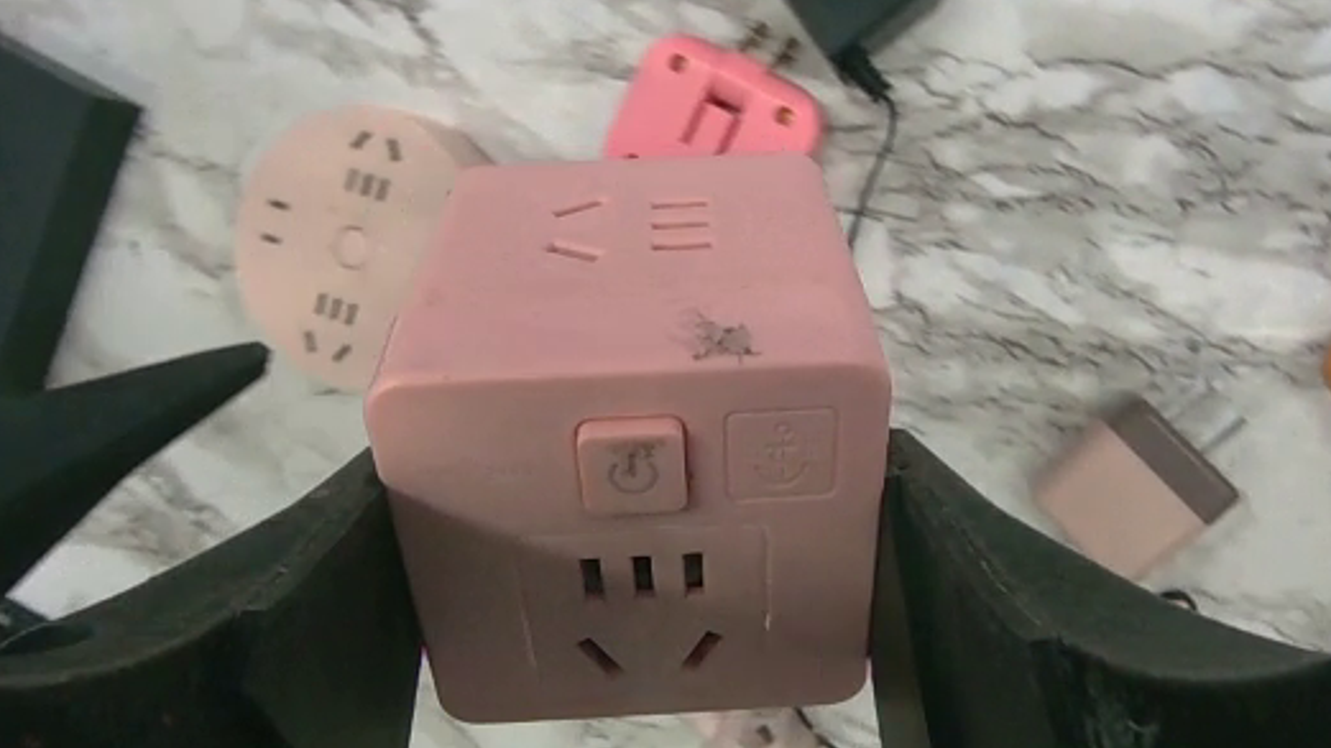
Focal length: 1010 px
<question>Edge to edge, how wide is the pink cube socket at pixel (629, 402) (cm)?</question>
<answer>It measures about 5.8cm.</answer>
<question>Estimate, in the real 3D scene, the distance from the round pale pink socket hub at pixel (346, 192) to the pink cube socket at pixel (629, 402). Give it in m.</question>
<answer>Approximately 0.275m.</answer>
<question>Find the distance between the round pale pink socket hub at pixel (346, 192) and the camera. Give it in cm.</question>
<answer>Depth: 35.2cm.</answer>
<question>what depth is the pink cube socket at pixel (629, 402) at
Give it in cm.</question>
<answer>11.0cm from the camera.</answer>
